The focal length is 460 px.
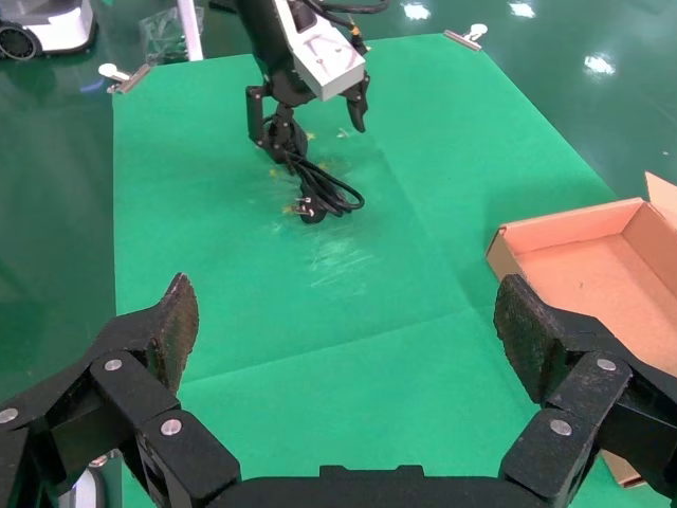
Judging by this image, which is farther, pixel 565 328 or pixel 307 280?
pixel 307 280

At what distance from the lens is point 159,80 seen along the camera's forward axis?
0.671m

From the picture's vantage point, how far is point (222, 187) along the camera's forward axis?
1.768 feet

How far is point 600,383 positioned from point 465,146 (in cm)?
57.7

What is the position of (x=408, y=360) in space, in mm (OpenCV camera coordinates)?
(64, 97, 425)

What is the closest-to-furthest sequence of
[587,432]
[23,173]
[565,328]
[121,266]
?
[587,432], [565,328], [121,266], [23,173]

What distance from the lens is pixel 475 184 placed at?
588 mm

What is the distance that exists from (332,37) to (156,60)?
6.093 feet

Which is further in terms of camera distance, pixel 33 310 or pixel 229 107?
pixel 33 310

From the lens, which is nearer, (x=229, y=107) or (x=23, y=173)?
(x=229, y=107)

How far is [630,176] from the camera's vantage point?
160.6 centimetres

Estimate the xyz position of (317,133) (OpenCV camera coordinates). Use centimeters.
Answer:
(-2.8, -16.1, 61.8)

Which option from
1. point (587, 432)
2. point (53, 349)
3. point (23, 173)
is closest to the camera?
point (587, 432)

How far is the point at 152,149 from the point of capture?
573 millimetres

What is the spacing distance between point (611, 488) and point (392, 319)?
221mm

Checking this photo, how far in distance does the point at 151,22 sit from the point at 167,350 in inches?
98.18

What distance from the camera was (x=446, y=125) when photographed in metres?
0.658

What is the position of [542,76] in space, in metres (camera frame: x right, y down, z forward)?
(0.814, -0.711, 1.892)

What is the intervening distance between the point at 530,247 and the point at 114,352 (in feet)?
1.590

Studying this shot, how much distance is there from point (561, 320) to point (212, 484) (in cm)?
9.4

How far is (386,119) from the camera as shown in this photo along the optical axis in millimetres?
654

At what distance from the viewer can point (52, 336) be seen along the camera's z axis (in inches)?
48.91

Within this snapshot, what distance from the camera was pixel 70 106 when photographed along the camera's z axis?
72.87 inches
